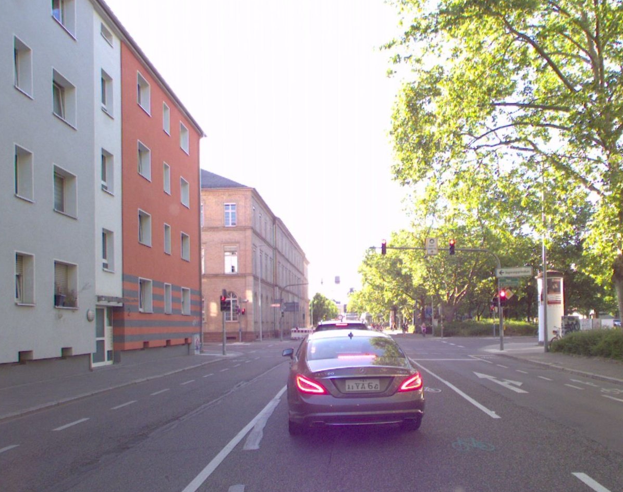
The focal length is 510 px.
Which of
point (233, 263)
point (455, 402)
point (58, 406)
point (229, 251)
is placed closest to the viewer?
point (455, 402)

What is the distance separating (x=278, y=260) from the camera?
2335 inches

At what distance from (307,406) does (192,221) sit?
906 inches

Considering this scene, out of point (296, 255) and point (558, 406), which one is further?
point (296, 255)

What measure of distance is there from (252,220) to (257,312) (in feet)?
27.8

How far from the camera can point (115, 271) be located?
1891 cm

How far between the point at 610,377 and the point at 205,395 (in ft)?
34.2

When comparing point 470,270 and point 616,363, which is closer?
point 616,363

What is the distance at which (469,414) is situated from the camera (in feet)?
25.6

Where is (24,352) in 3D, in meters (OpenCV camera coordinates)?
(-7.58, 2.84, 13.71)

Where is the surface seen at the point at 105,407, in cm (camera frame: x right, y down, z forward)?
(-410, 319, 1004)

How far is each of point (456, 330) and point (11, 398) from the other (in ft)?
143

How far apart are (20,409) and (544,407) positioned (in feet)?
32.3

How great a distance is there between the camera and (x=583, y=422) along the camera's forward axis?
276 inches

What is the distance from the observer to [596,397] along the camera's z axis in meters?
9.60

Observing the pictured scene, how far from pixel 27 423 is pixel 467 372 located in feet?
37.6

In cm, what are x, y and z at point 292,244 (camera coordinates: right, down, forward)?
(-257, 6, 7387)

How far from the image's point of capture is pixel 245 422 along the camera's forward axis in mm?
7815

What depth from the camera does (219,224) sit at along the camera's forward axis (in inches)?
1835

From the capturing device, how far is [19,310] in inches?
523

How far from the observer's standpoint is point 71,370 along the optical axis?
621 inches

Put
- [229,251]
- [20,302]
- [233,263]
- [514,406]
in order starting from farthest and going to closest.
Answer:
[233,263] → [229,251] → [20,302] → [514,406]

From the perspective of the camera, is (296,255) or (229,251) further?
(296,255)
